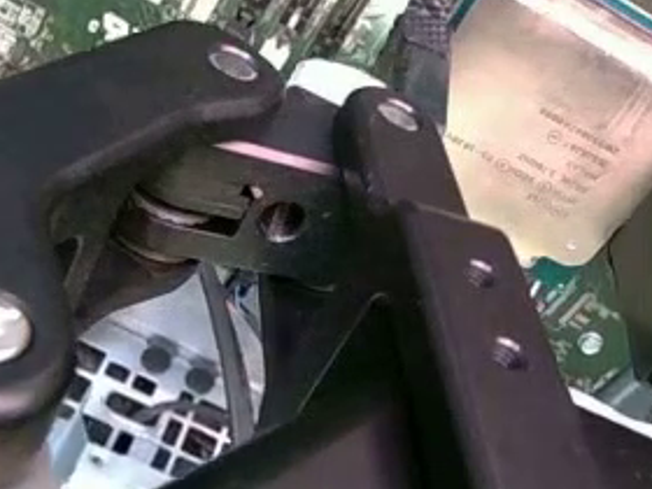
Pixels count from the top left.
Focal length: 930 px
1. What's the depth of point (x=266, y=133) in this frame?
4.2 in.
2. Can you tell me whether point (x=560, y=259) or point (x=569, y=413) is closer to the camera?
Point (x=569, y=413).
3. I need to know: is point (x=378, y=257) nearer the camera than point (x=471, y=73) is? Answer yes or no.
Yes.
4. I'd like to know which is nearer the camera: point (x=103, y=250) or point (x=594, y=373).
Point (x=103, y=250).
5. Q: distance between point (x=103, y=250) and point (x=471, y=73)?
2.5 in.
